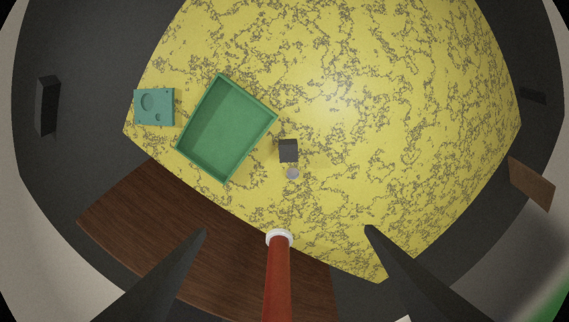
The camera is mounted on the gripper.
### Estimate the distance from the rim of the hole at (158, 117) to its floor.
Approximately 6 millimetres.

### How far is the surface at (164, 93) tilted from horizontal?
Approximately 1°.

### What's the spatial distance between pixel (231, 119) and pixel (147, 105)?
Approximately 253 millimetres.

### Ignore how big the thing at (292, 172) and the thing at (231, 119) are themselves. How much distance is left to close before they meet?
Approximately 104 millimetres.

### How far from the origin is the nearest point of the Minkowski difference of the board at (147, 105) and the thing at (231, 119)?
Approximately 35 millimetres.

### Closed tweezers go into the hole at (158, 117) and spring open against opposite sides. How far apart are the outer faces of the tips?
Approximately 21 millimetres.

